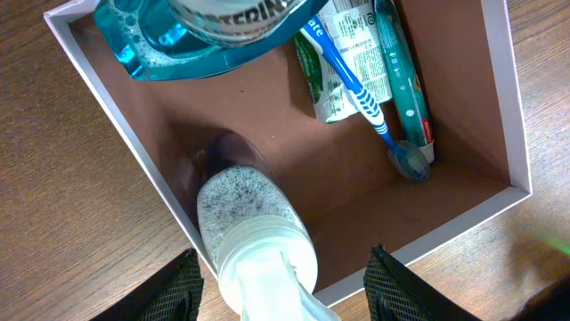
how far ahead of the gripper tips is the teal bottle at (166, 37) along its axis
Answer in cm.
1.5
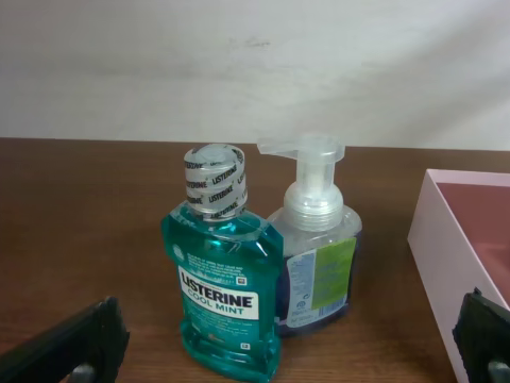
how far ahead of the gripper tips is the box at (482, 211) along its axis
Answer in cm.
25.1
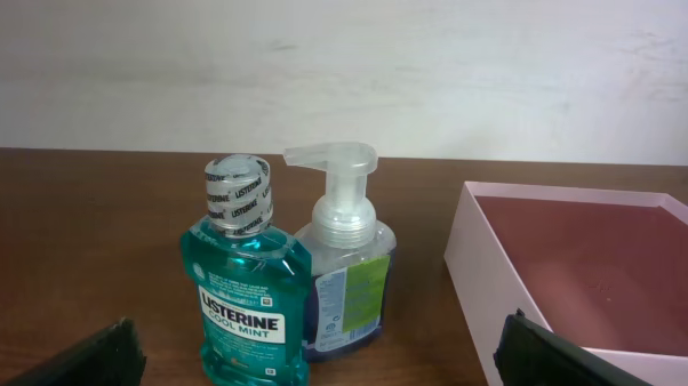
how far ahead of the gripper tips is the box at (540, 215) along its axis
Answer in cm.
24.8
